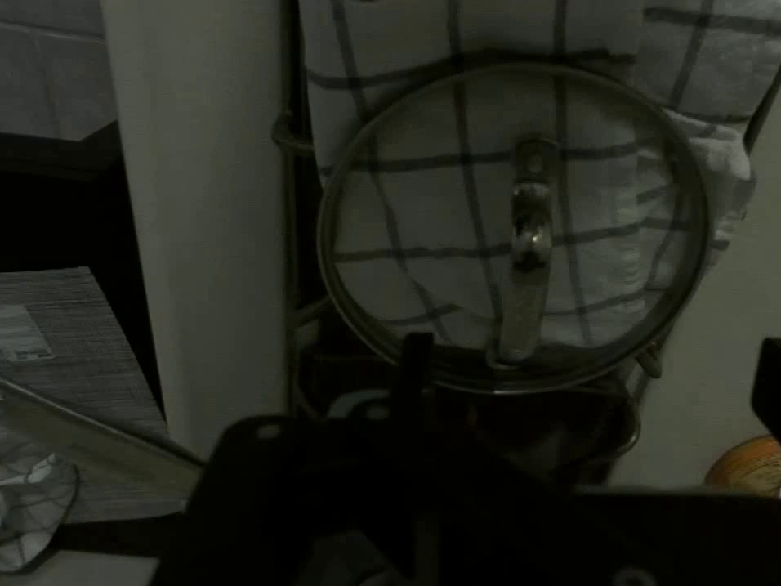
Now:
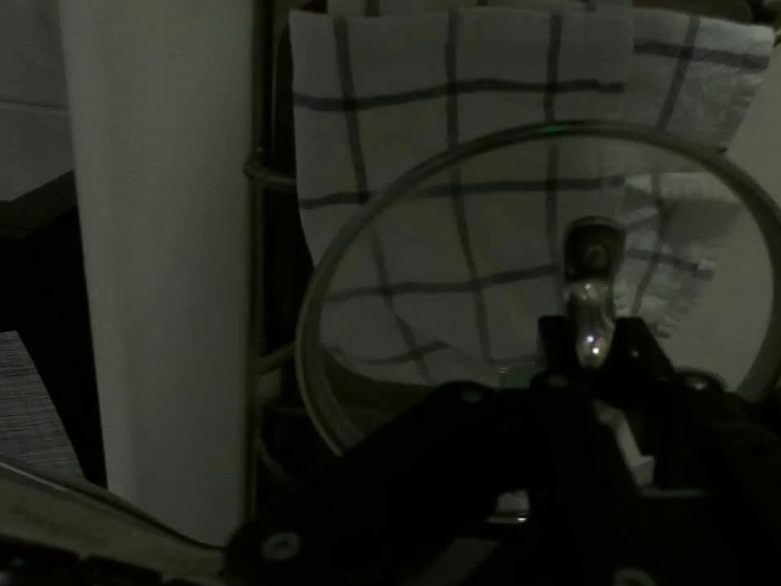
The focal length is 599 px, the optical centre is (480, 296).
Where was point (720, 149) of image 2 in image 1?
[741, 118]
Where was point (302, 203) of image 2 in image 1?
[321, 170]
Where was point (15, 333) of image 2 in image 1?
[87, 269]
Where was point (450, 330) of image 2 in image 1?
[462, 294]
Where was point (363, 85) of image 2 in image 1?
[365, 65]
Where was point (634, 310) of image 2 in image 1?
[651, 277]
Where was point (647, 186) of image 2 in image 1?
[661, 155]
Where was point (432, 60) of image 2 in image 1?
[436, 34]
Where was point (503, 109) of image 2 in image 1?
[511, 81]
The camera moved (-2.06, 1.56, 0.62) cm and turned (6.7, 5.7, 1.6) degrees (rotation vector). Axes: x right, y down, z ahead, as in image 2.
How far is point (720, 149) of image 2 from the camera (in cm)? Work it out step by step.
Same point in image 1: (741, 118)
Lens distortion: small
Corrected for the turn = (741, 118) rotated by (-6.7, -5.7, -1.6) degrees = (663, 191)
Disparity in x = 663 − 720 = -57 px
Pixels from centre = 663 − 480 = 183 px
Depth = (focal length × move right − pixels from centre × move ahead) / disparity = (599 × (-2.06) − 183 × 0.62) / (-57) = (-1233.94 − 113.46) / (-57) = -1347.4 / (-57) = 23.6 cm
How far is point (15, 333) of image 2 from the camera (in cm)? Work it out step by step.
Same point in image 1: (87, 269)
Lens distortion: small
Corrected for the turn = (87, 269) rotated by (-6.7, -5.7, -1.6) degrees = (-5, 353)
Disparity in x = -5 − 15 = -20 px
Pixels from centre = -5 − 480 = -485 px
Depth = (focal length × move right − pixels from centre × move ahead) / disparity = (599 × (-2.06) − (-485) × 0.62) / (-20) = (-1233.94 − (-300.7)) / (-20) = -933.24 / (-20) = 46.7 cm
